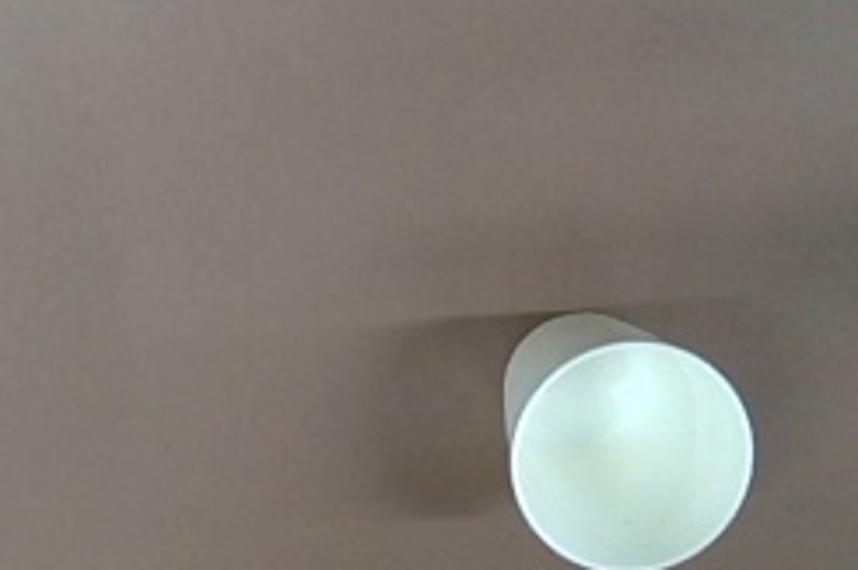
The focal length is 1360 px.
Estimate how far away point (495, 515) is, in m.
0.518
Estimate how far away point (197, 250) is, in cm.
50.1
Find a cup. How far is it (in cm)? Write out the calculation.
Pixel: (628, 435)
Edges: (509, 444), (751, 444)
Apparent size = 751 - 509 = 242 px
True size: about 7.6 cm
Depth = focal length * true size / apparent size = 1360 * 7.6 / 242 = 42.7 cm
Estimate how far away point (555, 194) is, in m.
0.499
